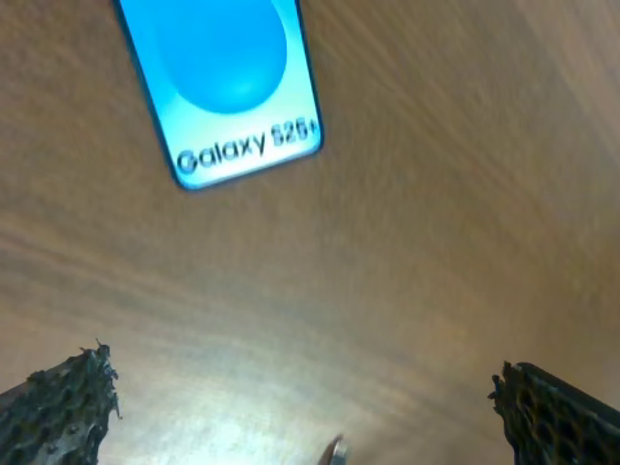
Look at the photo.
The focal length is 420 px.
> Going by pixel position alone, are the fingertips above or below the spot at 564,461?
In the image, the fingertips are above the spot at 564,461.
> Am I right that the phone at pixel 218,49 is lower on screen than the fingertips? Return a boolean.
False.
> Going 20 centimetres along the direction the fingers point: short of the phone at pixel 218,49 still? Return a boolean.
False
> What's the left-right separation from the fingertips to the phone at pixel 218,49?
Roughly 4.0 centimetres left for the phone at pixel 218,49.
